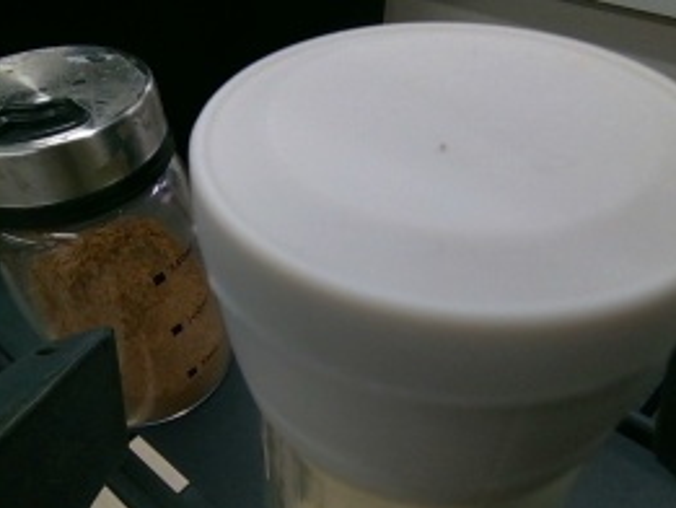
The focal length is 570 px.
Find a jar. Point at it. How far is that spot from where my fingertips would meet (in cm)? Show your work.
Where the fingertips would meet: pixel (383, 343), depth ≈ 11.2 cm
Jar: pixel (42, 130), depth ≈ 13.9 cm
Ahead = object depth − fingertip depth = 13.9 − 11.2 = 2.7 cm
Right of the fingertips ≈ -8.2 cm
Down from the fingertips ≈ -5.1 cm
Straight-line distance = √(ahead² + right² + down²) = √(2.7² + (-8.2)² + (-5.1)²) = 10.0 cm
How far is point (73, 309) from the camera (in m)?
0.162
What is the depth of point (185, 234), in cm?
16.9
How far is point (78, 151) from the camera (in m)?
0.138
